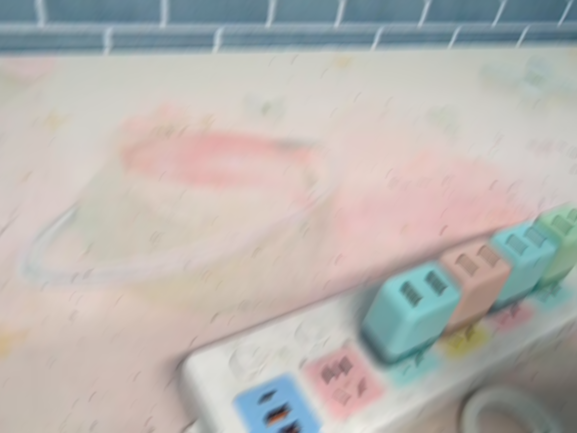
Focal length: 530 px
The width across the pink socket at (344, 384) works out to 0.033 metres.
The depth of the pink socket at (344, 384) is 0.288 metres.
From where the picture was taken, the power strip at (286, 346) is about 0.299 metres away.
